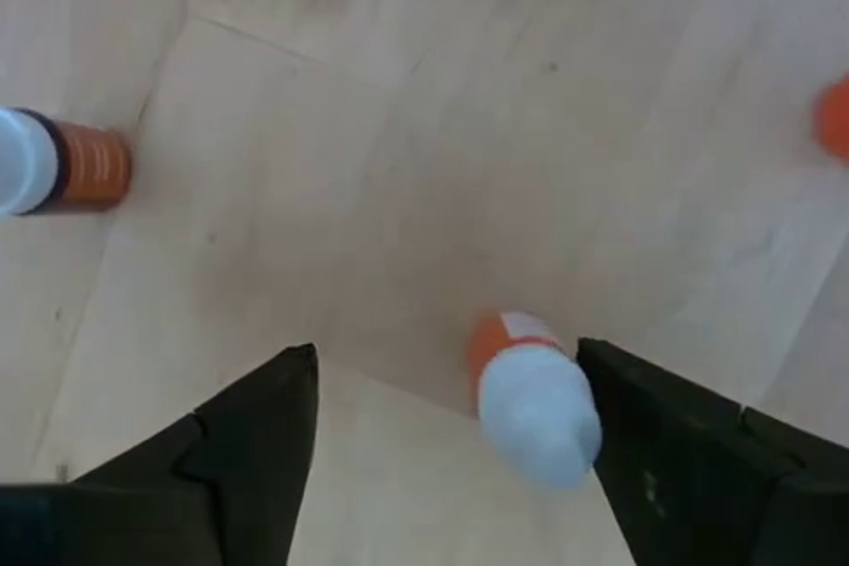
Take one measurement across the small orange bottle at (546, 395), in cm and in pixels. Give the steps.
Real span ≈ 1.6 cm
Endpoints: (479, 416), (590, 383)
Span in pixels = sqrt((590 - 479)^2 + (416 - 383)^2) = 116 px
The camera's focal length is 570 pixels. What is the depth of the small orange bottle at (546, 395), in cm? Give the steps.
Distance from the camera = focal length * real span / span in pixels = 570 * 1.6 / 116 = 7.9 cm
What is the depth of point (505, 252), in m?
0.12
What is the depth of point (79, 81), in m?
0.12
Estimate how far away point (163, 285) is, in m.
0.12
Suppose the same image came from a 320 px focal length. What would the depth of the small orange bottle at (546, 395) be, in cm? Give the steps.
Distance from the camera = focal length * real span / span in pixels = 320 * 1.6 / 116 = 4.4 cm
